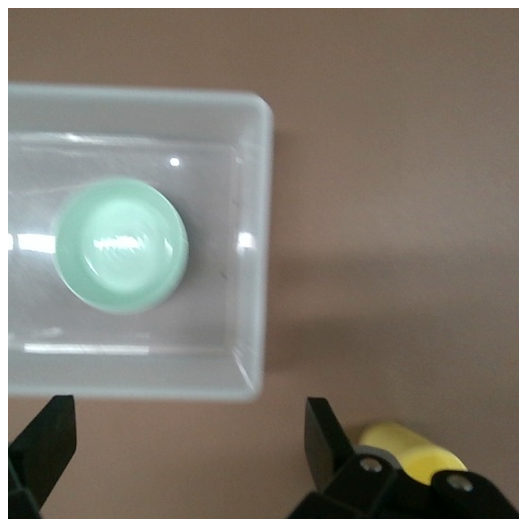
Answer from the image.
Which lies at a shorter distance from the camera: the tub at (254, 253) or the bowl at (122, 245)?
tub

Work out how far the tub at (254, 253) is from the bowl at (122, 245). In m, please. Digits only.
0.14

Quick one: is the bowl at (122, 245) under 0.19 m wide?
yes

